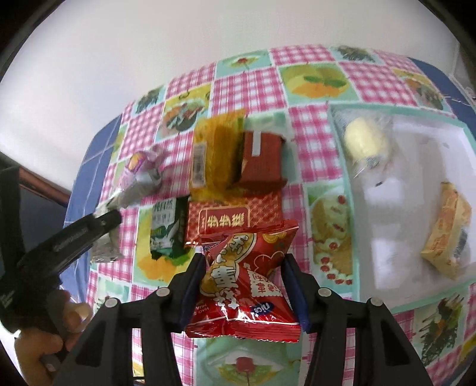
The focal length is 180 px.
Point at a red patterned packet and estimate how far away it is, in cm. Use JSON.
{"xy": [235, 216], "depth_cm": 19.4}
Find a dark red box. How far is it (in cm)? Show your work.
Pixel: (262, 160)
Edge pixels: (242, 161), (281, 165)
Span in pixels = sqrt((281 - 242)^2 + (165 - 161)^2) = 39 px
Actual span: about 4.0 cm
Distance from the camera = focal length * actual span / span in pixels = 180 * 4.0 / 39 = 18.5 cm
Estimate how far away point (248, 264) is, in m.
0.104
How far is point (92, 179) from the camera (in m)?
0.380
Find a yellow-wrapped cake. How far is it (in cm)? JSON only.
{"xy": [214, 154], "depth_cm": 18.2}
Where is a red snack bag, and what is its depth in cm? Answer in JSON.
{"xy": [247, 279], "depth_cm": 9.2}
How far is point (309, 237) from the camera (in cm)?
17.2
